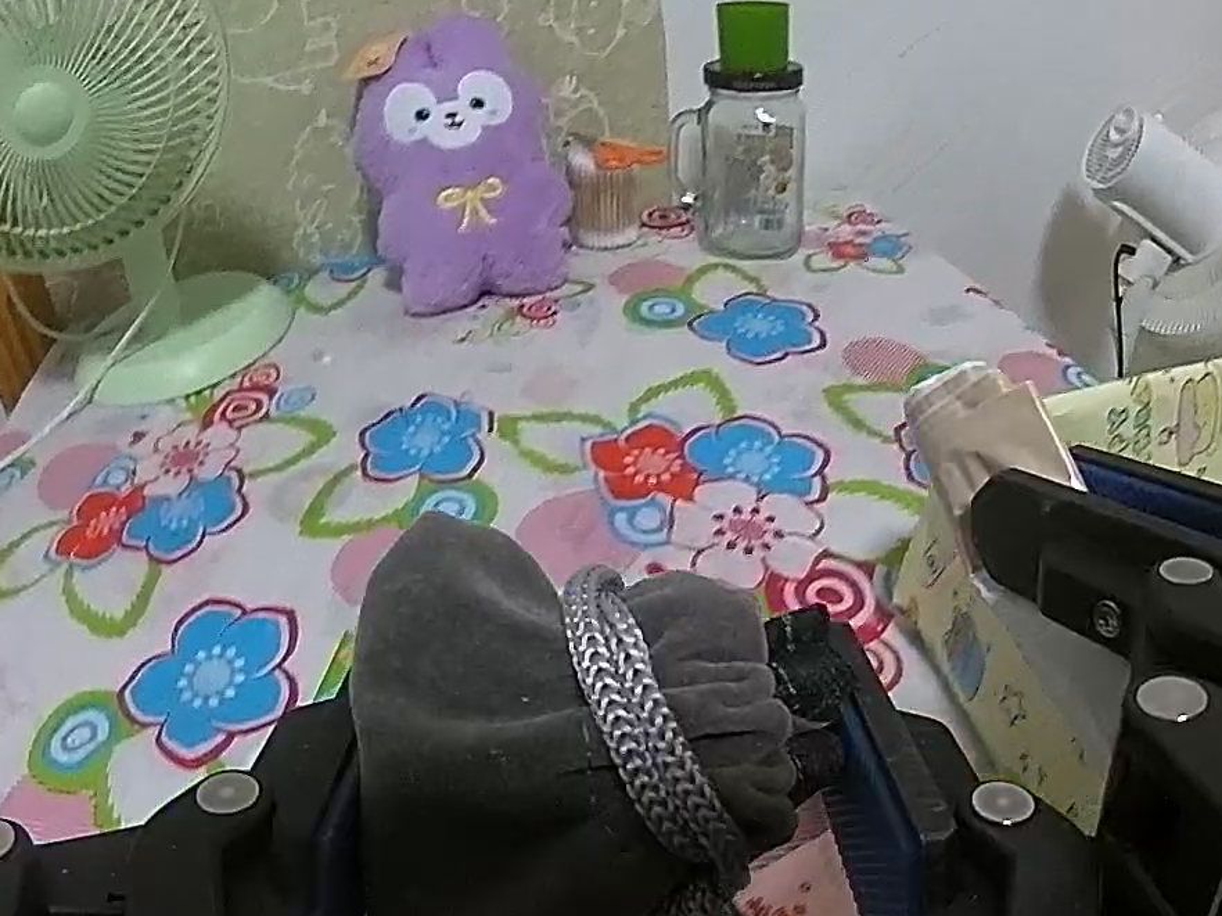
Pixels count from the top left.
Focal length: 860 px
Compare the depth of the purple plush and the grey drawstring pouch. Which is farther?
the purple plush

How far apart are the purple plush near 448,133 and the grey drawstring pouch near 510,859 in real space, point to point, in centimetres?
54.6cm

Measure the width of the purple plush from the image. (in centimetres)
12.5cm

